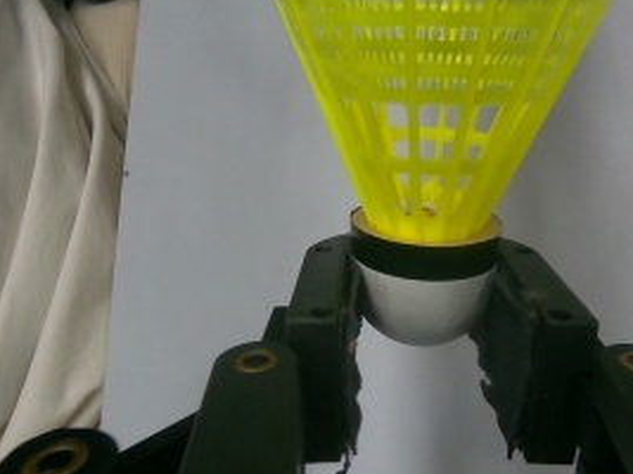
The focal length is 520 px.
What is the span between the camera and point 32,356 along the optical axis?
22.7 centimetres

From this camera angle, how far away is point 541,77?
65mm

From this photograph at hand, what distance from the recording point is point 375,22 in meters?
0.063

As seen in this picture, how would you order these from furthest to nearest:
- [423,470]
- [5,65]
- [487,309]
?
[5,65], [423,470], [487,309]

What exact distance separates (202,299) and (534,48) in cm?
16.5

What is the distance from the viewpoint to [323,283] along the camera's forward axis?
0.083 metres

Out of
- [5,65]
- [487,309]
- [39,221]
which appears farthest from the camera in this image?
[5,65]

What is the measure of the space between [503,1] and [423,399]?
15.4 centimetres

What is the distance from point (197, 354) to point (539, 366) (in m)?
0.152

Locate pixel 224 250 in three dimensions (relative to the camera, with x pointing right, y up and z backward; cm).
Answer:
(-3.6, -0.5, -21.0)

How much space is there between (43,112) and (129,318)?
11.7 cm

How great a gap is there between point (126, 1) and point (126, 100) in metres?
0.077

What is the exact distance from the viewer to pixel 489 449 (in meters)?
0.178

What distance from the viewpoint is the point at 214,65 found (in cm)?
23.7

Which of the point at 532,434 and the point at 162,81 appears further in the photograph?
the point at 162,81

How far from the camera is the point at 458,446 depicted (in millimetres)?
179

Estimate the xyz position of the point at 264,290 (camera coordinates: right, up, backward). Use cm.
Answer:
(-2.0, -2.1, -20.3)

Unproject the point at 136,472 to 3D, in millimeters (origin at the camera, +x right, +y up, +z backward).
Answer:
(-21, -28, -63)

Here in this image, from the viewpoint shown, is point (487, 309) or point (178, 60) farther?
point (178, 60)

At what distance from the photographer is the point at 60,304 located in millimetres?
231

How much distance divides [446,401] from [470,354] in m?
0.020

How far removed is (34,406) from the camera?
22.4 centimetres

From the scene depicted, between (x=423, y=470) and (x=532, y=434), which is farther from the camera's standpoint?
(x=423, y=470)
